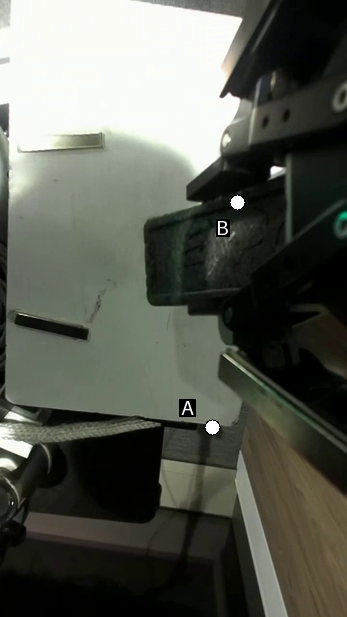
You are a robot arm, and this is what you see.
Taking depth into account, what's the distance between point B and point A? 1.321 meters
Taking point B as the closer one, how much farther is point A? 1.220 meters
